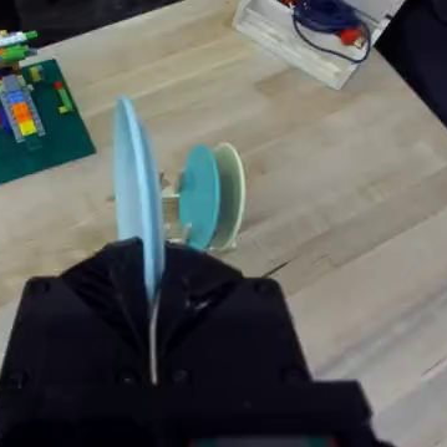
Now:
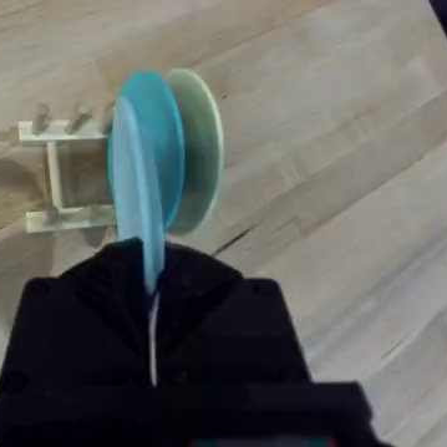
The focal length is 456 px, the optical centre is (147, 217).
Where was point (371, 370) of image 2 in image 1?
[412, 384]
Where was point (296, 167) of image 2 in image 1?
[324, 219]
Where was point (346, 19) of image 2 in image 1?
[355, 119]
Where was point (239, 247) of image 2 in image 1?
[279, 274]
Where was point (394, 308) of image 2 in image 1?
[427, 331]
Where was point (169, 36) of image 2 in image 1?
[221, 137]
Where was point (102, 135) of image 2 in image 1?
[176, 194]
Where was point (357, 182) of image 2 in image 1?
[378, 230]
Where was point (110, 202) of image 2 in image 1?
[182, 239]
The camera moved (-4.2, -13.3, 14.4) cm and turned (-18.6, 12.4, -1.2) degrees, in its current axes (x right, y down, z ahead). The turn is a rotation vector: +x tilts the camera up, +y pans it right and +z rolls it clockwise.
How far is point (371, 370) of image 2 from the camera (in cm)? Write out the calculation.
Same point in image 1: (412, 384)
Lens distortion: small
Without the rotation = (412, 384) rotated by (18.6, -12.4, 1.2) degrees = (280, 225)
Disparity in y = 225 - 370 = -145 px
Pixels from centre = 225 - 217 = 8 px
Depth = (focal length * move down - pixels from centre * move ahead) / disparity = (456 * (-13.3) - 8 * 14.4) / (-145) = (-6064.8 - 115.2) / (-145) = -6180 / (-145) = 42.6 cm
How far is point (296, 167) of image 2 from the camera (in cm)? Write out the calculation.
Same point in image 1: (324, 219)
Lens distortion: small
Without the rotation = (324, 219) rotated by (18.6, -12.4, 1.2) degrees = (224, 72)
Disparity in y = 72 - 167 = -95 px
Pixels from centre = 72 - 217 = -145 px
Depth = (focal length * move down - pixels from centre * move ahead) / disparity = (456 * (-13.3) - (-145) * 14.4) / (-95) = (-6064.8 - (-2088)) / (-95) = -3976.8 / (-95) = 41.9 cm
